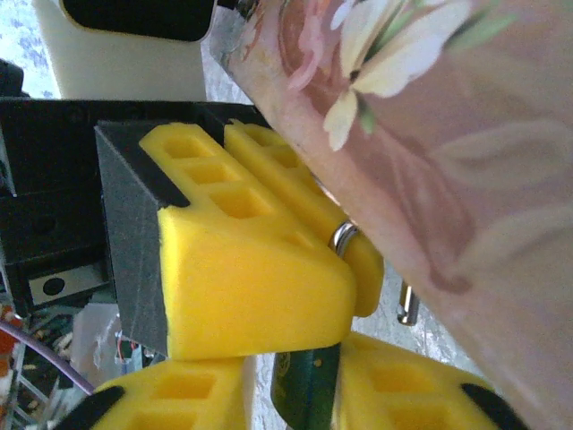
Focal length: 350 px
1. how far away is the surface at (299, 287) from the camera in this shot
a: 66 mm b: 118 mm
a
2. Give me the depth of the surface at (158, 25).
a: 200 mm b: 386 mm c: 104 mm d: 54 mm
c
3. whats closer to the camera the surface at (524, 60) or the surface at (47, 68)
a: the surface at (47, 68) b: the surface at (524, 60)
b
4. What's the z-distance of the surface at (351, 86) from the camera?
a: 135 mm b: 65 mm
b
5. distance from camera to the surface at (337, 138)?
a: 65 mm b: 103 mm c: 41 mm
a
